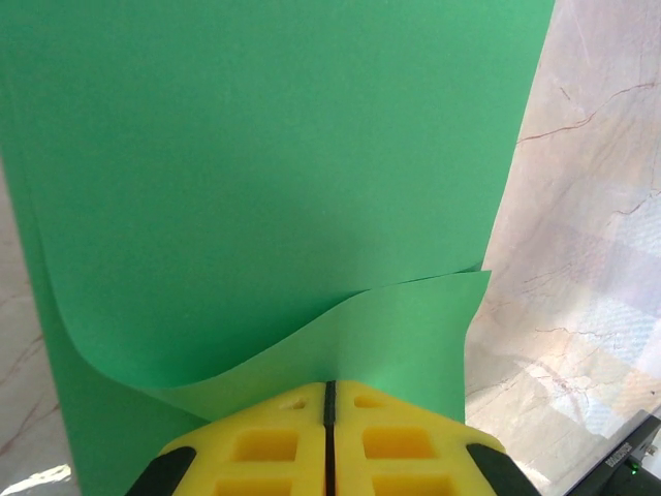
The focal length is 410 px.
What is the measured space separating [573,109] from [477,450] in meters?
0.093

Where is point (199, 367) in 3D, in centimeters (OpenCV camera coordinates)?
(-2.2, 2.1, 7.1)

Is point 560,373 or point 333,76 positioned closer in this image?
point 333,76

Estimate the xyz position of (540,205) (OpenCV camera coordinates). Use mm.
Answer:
(63, -13, 117)

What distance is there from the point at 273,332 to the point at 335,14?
0.180ft

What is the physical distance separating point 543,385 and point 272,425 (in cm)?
15.9

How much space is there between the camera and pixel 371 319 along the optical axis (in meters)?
0.092

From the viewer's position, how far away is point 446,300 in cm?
10.6

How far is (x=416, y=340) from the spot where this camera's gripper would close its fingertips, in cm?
2.9

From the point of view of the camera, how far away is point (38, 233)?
49 millimetres

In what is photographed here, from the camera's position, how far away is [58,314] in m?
0.054

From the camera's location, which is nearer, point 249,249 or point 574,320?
point 249,249

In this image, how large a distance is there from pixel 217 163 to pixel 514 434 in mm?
190

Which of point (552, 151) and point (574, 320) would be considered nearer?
point (552, 151)

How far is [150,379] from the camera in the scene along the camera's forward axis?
66 mm

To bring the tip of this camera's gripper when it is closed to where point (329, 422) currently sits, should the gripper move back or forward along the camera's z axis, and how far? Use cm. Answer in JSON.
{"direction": "back", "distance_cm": 1.7}

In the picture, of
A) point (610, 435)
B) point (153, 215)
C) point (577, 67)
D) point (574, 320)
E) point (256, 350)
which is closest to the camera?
point (153, 215)

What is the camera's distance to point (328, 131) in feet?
0.221

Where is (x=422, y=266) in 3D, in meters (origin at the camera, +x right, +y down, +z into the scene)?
(0.023, 0.004, 0.095)

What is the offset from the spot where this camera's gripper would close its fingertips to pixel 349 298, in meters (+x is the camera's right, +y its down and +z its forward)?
(0.004, -0.025, -0.007)

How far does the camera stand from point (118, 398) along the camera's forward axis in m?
0.064

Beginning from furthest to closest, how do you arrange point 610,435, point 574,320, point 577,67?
point 610,435 > point 574,320 > point 577,67

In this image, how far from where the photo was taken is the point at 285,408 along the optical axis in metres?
0.076

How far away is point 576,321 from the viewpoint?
17.4 centimetres

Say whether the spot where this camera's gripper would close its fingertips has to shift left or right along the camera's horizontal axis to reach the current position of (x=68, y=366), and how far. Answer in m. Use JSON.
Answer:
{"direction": "left", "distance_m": 0.037}

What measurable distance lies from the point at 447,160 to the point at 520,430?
158 mm

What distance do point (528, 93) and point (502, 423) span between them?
13.6 cm
